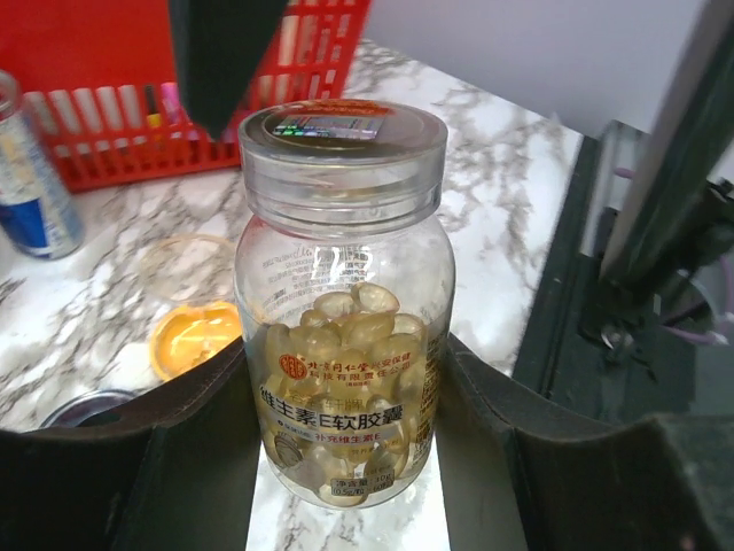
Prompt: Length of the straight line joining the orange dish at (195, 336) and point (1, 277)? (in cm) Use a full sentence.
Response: The distance from the orange dish at (195, 336) to point (1, 277) is 16.0 cm.

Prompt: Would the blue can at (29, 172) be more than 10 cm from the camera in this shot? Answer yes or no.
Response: Yes

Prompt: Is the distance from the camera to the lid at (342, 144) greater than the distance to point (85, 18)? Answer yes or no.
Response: No

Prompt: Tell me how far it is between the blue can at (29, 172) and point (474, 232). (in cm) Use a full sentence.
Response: The segment joining the blue can at (29, 172) and point (474, 232) has a length of 38.1 cm.

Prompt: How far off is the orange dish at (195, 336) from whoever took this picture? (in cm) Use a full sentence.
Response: The orange dish at (195, 336) has a depth from the camera of 33.7 cm.

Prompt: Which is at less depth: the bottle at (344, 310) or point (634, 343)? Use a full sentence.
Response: Looking at the bottle at (344, 310) and point (634, 343), the camera sits closer to the bottle at (344, 310).

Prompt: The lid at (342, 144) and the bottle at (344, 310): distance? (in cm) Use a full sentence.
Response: The segment joining the lid at (342, 144) and the bottle at (344, 310) has a length of 3.0 cm.

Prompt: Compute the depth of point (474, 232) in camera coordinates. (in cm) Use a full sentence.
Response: The depth of point (474, 232) is 47.2 cm.

